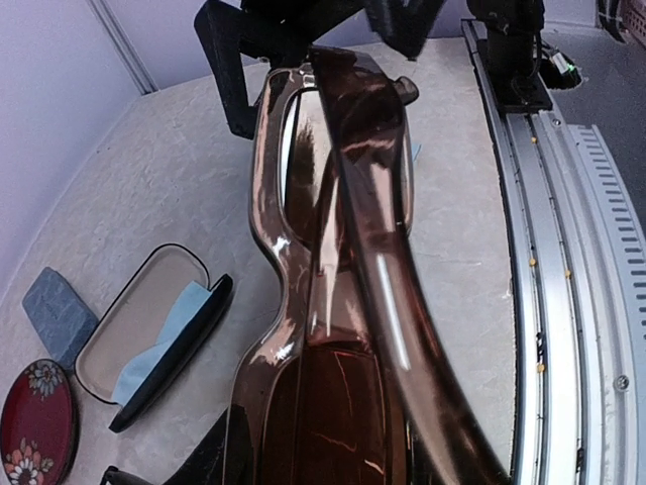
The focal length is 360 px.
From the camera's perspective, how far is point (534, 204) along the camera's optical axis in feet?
0.904

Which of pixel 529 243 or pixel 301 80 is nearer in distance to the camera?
pixel 301 80

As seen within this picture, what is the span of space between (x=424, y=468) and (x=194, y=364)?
0.840 feet

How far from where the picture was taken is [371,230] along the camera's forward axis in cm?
8.2

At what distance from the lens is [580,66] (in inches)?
14.68

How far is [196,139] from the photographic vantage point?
1.616 ft

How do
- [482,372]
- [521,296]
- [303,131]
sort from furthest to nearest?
[521,296] → [482,372] → [303,131]

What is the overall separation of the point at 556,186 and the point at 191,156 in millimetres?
449

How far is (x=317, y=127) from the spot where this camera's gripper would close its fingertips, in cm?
8.2

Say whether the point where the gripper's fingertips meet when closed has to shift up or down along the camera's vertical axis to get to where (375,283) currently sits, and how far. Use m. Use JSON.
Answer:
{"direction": "up", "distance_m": 0.042}

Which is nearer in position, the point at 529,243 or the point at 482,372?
the point at 482,372

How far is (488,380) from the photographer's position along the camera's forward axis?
0.209m

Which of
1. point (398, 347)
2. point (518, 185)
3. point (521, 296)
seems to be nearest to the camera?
point (398, 347)

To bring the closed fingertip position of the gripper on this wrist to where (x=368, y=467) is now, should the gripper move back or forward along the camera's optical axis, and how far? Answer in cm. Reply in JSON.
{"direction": "back", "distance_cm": 2.7}

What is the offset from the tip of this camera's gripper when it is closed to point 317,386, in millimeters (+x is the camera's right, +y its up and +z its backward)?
(-3, 20, 21)

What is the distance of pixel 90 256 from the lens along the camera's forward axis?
0.406 m

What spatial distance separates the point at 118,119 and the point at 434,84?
0.661 m

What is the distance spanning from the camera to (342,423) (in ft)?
0.233

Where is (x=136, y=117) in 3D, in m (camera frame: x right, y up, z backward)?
(-0.387, 0.259, -0.637)

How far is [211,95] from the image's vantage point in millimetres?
578

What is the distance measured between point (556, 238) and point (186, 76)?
2.701 feet

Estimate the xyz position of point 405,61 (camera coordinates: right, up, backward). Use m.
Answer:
(0.120, 0.270, -0.474)

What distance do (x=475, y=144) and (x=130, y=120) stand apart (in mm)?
655

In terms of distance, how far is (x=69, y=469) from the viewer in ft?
0.766

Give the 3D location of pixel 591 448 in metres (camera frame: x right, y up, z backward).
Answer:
(0.171, -0.130, -0.156)

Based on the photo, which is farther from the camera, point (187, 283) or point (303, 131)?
point (187, 283)

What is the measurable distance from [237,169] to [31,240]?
451 millimetres
